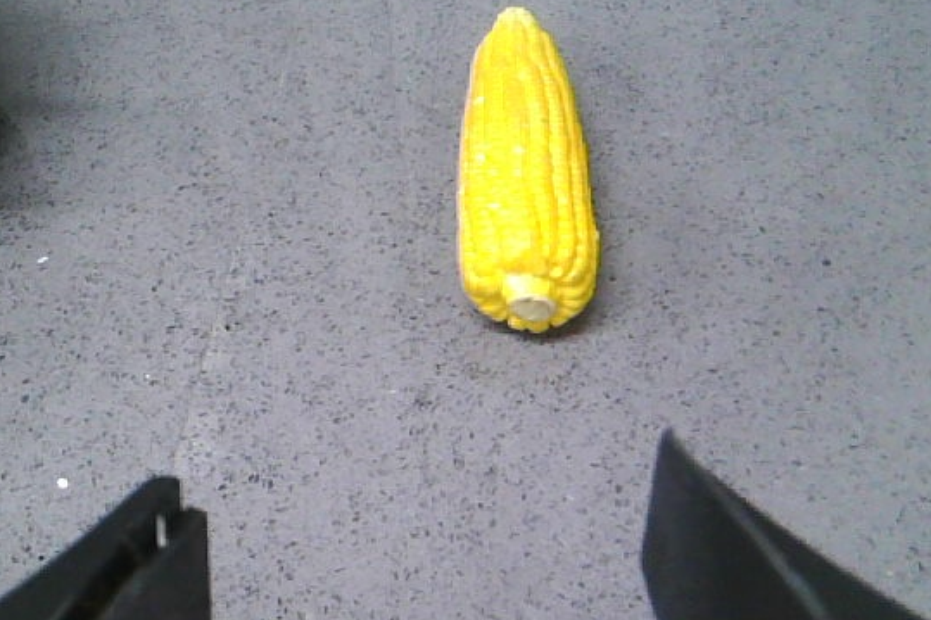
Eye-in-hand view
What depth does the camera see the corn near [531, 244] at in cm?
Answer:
roughly 29.1 centimetres
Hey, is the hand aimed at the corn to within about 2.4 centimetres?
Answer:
nope
